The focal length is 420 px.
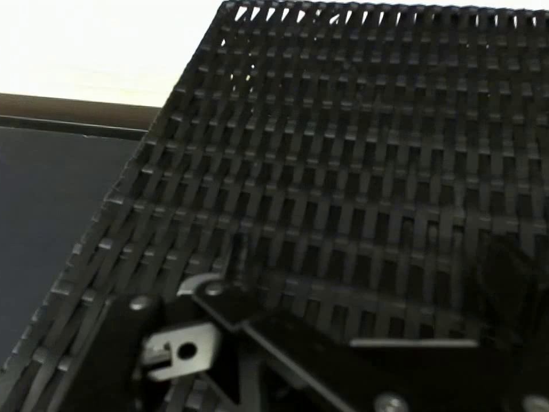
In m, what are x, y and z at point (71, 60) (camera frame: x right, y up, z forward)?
(-0.243, 0.175, 0.512)

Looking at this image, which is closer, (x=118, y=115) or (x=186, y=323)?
(x=186, y=323)

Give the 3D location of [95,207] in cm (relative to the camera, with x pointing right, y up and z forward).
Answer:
(-17.1, -0.1, 40.7)

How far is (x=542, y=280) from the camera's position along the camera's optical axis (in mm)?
124

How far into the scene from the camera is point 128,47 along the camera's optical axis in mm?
497

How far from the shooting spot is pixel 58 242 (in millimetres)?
388

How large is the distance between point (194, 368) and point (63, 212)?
34.4cm

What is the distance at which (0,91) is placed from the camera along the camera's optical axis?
21.03 inches

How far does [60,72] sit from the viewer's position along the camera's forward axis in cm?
51.8

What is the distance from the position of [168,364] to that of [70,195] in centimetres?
35.4

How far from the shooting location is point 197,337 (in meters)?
0.114

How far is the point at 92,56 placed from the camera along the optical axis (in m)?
0.506

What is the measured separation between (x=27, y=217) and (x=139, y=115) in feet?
0.496

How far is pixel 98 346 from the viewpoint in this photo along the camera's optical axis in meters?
0.093

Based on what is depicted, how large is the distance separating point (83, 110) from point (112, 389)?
18.07 inches

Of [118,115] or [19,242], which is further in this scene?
[118,115]

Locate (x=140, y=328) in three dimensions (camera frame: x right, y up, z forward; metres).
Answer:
(-0.031, -0.028, 0.099)

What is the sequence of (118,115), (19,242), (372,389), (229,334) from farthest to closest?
(118,115), (19,242), (229,334), (372,389)

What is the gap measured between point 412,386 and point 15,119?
533 millimetres

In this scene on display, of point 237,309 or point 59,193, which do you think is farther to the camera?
point 59,193

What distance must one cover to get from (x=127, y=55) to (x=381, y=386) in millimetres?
509

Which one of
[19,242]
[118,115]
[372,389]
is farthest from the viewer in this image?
[118,115]

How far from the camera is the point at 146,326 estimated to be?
0.328ft
